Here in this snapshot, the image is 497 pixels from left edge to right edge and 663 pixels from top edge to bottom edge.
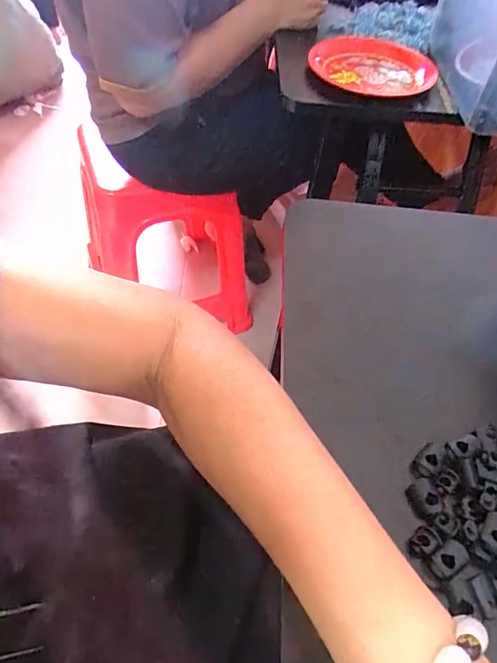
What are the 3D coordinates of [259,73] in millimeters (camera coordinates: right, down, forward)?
(15, -375, 653)

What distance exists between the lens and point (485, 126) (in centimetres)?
52.3

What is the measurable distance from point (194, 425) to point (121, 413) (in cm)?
36.4

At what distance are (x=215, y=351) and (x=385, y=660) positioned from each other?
0.480 ft

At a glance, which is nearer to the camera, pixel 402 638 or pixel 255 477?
pixel 402 638

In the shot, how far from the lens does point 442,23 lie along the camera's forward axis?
0.606 m

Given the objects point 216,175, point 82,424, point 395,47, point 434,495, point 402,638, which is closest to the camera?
point 402,638

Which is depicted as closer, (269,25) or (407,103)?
(407,103)

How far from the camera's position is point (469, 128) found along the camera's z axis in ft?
1.751

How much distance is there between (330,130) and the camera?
23.59 inches

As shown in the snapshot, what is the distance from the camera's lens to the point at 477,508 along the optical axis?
0.851 ft

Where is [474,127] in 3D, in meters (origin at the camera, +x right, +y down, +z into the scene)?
(0.266, -0.240, 0.528)

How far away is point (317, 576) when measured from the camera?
170 millimetres

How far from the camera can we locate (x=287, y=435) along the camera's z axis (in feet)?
0.694

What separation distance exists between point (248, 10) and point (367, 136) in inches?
8.75

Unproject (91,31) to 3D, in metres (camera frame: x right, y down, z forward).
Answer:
(-0.189, -0.361, 0.541)

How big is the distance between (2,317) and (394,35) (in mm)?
674

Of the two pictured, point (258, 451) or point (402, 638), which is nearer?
point (402, 638)

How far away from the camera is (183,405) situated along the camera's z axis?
0.737 ft

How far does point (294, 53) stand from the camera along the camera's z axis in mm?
669

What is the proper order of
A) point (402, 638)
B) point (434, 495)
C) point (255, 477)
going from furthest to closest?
point (434, 495)
point (255, 477)
point (402, 638)

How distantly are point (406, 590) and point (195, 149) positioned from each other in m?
0.686
